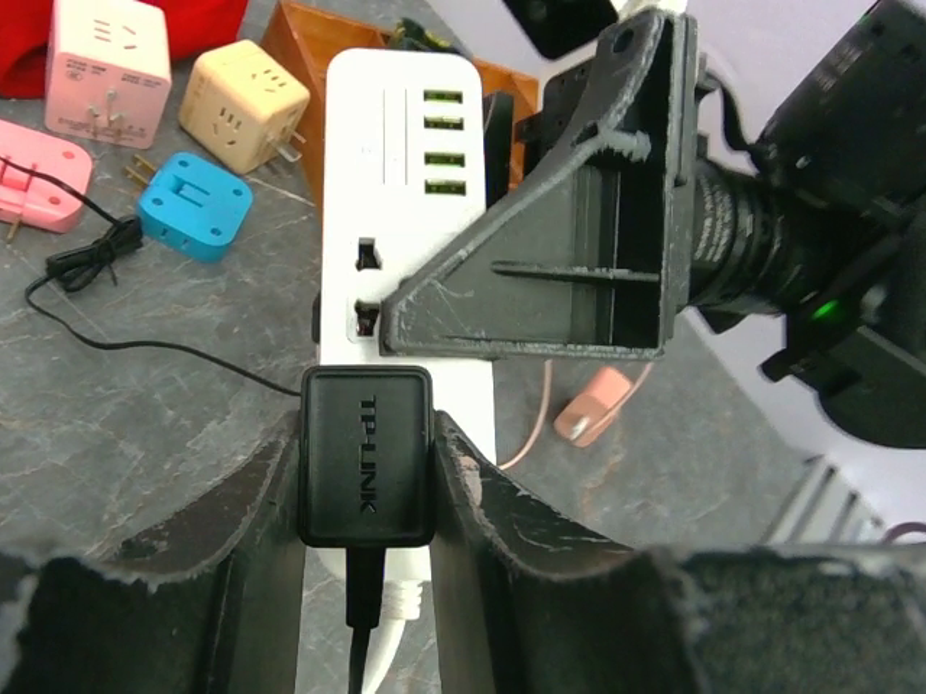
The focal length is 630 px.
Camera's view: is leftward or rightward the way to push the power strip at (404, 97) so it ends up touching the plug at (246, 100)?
leftward
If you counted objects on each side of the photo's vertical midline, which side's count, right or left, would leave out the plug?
right
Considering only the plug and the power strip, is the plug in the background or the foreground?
the background
